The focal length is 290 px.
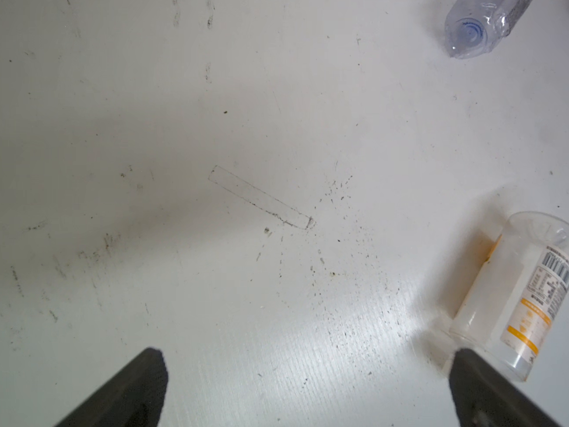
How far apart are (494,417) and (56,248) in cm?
24.4

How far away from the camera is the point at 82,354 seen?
20.8 cm

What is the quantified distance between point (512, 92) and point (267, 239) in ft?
0.92

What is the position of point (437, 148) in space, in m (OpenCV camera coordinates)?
(0.142, -0.056, 0.255)

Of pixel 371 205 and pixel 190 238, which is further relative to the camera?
pixel 371 205

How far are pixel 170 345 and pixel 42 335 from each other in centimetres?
7.7

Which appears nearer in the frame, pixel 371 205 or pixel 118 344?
pixel 118 344

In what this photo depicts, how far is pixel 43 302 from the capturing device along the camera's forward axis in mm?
206

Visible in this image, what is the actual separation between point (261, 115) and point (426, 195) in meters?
0.16

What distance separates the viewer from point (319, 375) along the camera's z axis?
0.755 ft

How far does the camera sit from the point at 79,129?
21.2 centimetres

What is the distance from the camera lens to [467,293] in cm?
25.4

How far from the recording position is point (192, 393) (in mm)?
216

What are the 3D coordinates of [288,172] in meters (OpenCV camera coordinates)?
(0.005, -0.031, 0.233)

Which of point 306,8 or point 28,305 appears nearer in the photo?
point 28,305

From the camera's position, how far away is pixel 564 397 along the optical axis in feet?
0.87

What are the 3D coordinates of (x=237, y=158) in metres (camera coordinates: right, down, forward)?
(-0.035, -0.040, 0.228)

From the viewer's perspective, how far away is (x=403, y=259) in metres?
0.24

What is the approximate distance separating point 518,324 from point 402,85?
20.0 centimetres

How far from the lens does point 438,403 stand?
9.62 inches

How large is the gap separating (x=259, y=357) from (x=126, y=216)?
0.440 feet
